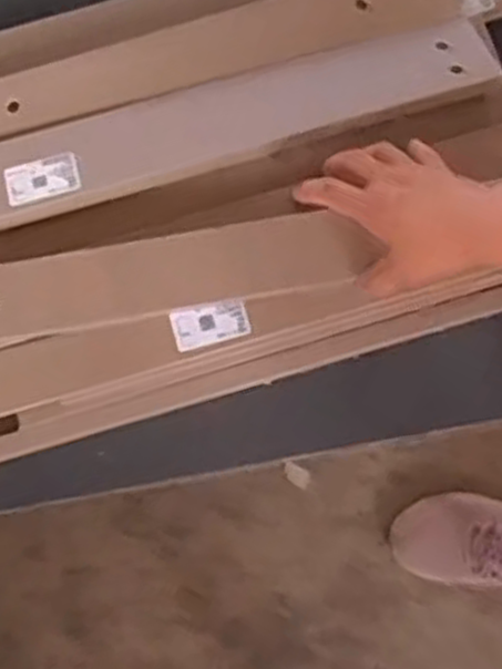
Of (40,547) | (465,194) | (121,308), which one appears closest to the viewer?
(465,194)

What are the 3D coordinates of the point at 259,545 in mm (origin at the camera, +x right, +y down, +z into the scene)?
(10, 288, 1213)

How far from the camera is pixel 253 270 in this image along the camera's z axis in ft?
2.28

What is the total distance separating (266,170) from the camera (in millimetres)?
726

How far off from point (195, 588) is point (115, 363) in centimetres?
59.1

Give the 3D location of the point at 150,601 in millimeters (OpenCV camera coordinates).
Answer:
(-139, 361, 1191)

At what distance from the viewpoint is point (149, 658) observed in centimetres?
118.8

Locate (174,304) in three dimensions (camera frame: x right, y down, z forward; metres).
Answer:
(-0.062, -0.025, 0.692)

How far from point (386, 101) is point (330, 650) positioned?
77.9cm

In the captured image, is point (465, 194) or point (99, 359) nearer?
point (465, 194)

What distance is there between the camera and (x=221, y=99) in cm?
73.9

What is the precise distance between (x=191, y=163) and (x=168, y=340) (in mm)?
159

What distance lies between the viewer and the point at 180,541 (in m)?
1.20

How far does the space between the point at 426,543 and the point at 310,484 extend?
169 mm

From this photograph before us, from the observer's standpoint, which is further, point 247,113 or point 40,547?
point 40,547

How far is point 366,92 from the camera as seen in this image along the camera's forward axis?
29.37 inches

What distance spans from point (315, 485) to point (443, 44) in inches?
26.37

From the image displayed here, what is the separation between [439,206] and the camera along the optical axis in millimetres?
621

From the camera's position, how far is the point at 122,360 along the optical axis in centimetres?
70.1

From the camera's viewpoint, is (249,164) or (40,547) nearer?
(249,164)

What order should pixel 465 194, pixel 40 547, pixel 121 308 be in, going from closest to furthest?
pixel 465 194 → pixel 121 308 → pixel 40 547

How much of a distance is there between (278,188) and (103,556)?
2.219 ft

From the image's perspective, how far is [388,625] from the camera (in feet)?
4.00
